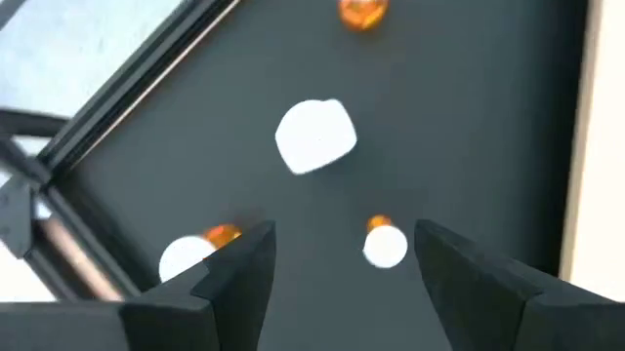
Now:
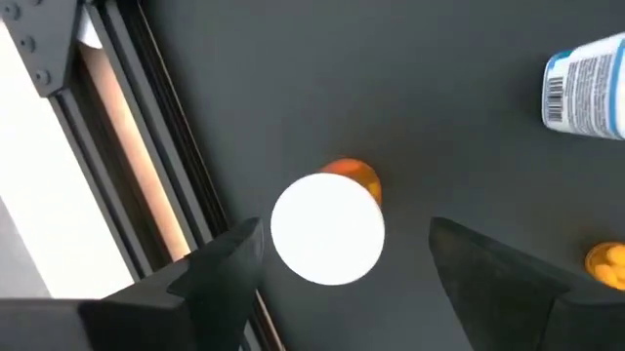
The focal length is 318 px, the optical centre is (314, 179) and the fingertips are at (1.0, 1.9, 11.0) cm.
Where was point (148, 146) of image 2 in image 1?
[94, 264]
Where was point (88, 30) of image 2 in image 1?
[40, 209]
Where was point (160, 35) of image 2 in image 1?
[87, 194]
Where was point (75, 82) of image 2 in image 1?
[38, 242]
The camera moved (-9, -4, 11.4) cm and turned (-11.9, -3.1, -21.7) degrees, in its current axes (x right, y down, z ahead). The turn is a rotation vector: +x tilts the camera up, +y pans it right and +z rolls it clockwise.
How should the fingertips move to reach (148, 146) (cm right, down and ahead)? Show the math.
Match in image 1: (94, 264)
Lens distortion: small, but there's too little parallax to triangulate reliably
Depth ≈ 18.8 cm
Right of the camera = (x - centre x) × depth / focal length = (148 - 314) × 18.8 / 318 = -9.8 cm
Down from the camera = (y - centre y) × depth / focal length = (146 - 179) × 18.8 / 318 = -2.0 cm
From the fingertips = (right, down, depth) - fingertips = (-9.8, -2.0, 18.8) - (1.0, 1.9, 11.0) = (-10.8, -3.9, 7.8) cm
Would the fingertips close on that exact spot? no
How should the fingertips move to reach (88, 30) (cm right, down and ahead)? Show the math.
Match in image 1: (40, 209)
Lens distortion: small
With the camera's turn undone = (40, 209) rotated by (11.9, 3.1, 21.7) degrees = (80, 45)
Shift in y = 45 - 30 = 15 px
Pixels from centre = 45 - 179 = -134 px
Depth = (focal length × move down - pixels from centre × move ahead) / shift = (318 × (-4) - (-134) × 11.4) / 15 = (-1272 - (-1527.6)) / 15 = 255.6 / 15 = 17.0 cm
Right of the camera ≈ -12.3 cm
Down from the camera ≈ -8.1 cm
From the fingertips = (right, down, depth) - fingertips = (-12.3, -8.1, 17.0) - (1.0, 1.9, 11.0) = (-13.3, -10.0, 6.0) cm
Would the fingertips close on that exact spot? no
